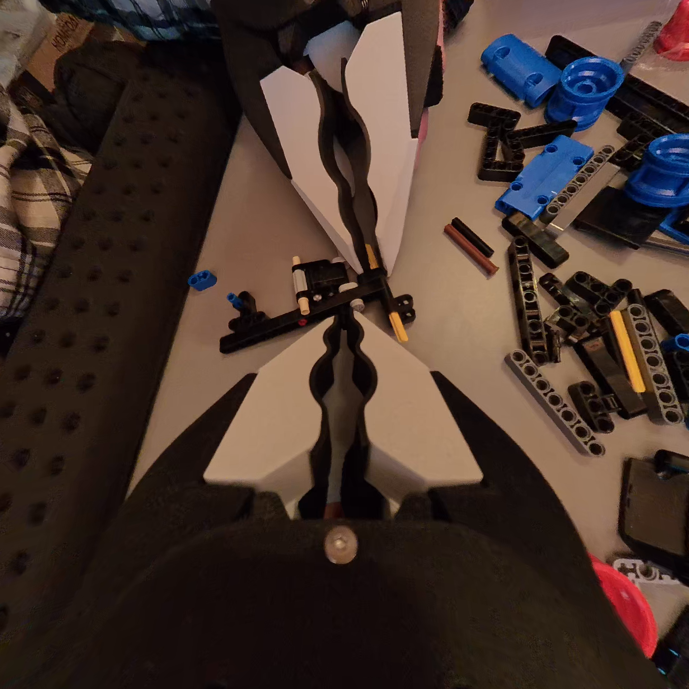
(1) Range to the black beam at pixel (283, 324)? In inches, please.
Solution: 6.4 inches.
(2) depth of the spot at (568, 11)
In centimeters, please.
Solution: 20.3 centimeters.
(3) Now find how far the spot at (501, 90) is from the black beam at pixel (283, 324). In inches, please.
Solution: 8.4 inches.
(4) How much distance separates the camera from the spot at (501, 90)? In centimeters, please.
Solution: 19.4 centimeters.
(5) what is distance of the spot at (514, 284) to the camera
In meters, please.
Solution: 0.154 meters.
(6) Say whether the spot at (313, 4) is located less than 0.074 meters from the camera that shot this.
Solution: No.
